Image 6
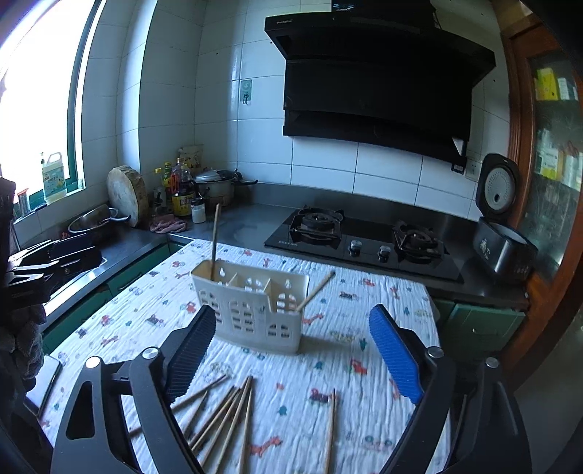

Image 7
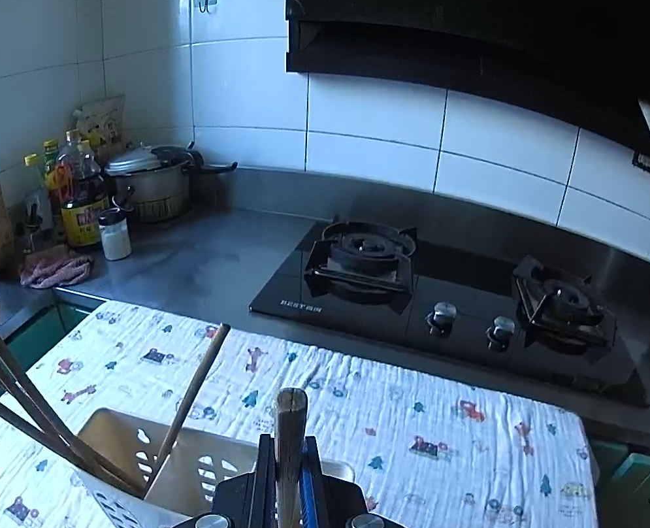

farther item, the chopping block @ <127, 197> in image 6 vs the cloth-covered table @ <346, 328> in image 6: The chopping block.
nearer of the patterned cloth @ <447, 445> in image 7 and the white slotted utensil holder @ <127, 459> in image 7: The white slotted utensil holder.
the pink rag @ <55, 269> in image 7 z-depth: 28.3 inches.
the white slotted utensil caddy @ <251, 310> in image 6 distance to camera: 13.4 inches.
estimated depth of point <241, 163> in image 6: 47.3 inches.
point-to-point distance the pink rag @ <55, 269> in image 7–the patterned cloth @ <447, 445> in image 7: 31.6 inches.
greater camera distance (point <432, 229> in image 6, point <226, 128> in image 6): Point <226, 128> in image 6.
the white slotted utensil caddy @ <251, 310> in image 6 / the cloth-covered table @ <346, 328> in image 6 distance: 8.6 inches.
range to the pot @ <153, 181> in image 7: 36.5 inches.
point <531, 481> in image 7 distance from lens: 14.8 inches.
